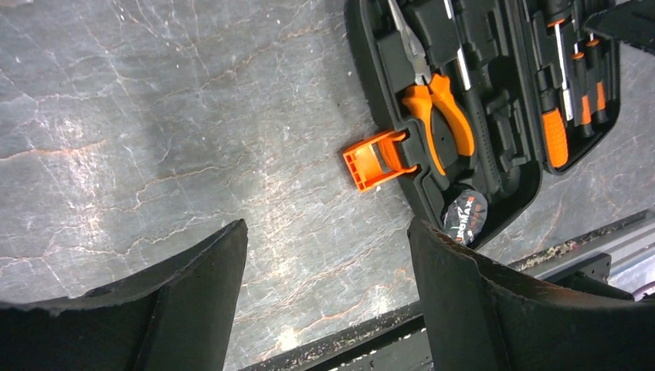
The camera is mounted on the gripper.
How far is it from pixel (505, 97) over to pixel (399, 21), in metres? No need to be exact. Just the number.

0.14

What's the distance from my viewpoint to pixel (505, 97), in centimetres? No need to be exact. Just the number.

31

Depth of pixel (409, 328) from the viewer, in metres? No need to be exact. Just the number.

0.34

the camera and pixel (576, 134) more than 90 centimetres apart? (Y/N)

N

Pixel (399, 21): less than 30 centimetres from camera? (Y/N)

Y

